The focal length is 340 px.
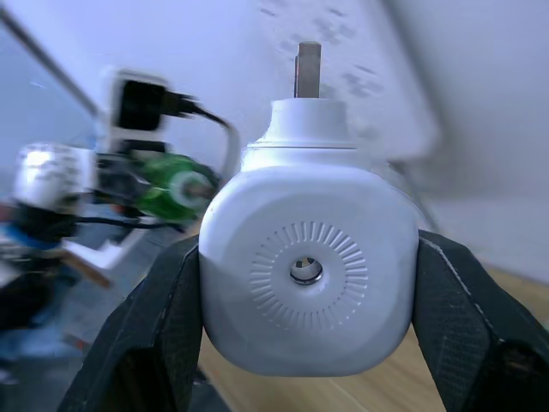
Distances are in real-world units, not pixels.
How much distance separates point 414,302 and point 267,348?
0.136 feet

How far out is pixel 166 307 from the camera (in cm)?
6.4

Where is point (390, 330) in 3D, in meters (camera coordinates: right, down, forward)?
(0.030, 0.032, 0.086)

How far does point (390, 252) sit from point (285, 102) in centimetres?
4.7

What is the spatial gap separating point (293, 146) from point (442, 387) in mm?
64

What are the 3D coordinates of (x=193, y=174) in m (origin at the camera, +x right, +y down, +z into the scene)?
(-0.058, -0.022, 0.240)

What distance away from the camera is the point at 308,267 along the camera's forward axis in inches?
3.47

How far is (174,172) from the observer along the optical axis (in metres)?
0.24

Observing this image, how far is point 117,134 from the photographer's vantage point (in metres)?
0.26

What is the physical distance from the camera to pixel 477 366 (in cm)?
6.0

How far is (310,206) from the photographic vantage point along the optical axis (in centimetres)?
8.1

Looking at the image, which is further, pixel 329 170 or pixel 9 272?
pixel 9 272

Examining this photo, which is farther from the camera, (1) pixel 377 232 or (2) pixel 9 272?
(2) pixel 9 272

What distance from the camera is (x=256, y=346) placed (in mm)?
88

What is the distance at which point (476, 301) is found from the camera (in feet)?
0.20

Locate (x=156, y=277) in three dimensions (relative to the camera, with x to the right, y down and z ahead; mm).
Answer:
(-25, 15, 71)

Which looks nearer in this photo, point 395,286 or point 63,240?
point 395,286

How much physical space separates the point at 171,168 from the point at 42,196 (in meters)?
0.15

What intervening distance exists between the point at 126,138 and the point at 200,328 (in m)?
0.22

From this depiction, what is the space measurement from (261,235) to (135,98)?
0.22 metres

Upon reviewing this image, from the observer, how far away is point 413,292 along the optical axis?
8.7 centimetres
